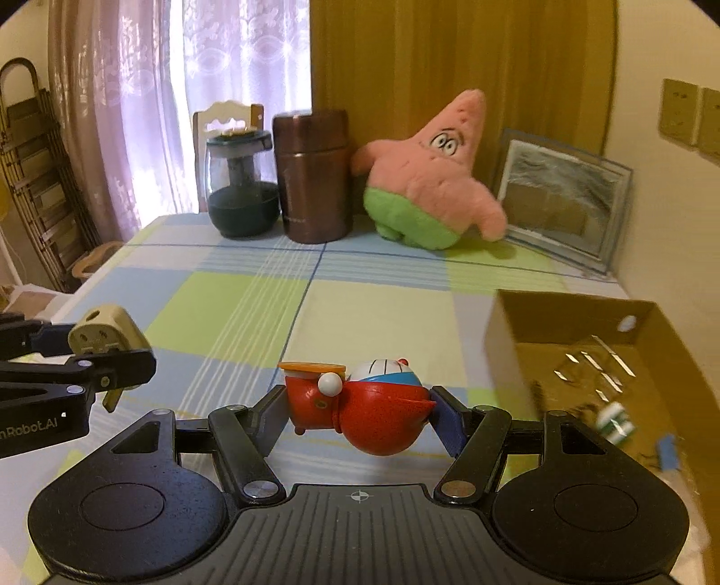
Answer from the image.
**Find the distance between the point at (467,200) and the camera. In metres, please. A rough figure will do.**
0.41 metres

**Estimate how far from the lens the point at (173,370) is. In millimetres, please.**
296 millimetres

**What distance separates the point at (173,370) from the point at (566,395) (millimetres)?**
378 millimetres

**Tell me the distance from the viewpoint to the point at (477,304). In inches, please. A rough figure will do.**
15 inches

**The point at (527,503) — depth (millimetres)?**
49 millimetres

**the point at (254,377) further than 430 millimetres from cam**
no

